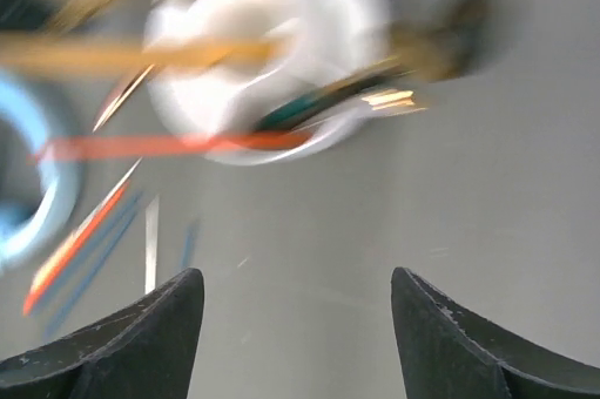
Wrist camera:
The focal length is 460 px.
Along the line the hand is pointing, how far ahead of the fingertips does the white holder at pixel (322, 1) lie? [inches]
approximately 8.1 inches
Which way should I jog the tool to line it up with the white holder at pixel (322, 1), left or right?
right
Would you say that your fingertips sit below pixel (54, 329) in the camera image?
no
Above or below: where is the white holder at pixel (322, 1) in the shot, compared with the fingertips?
above
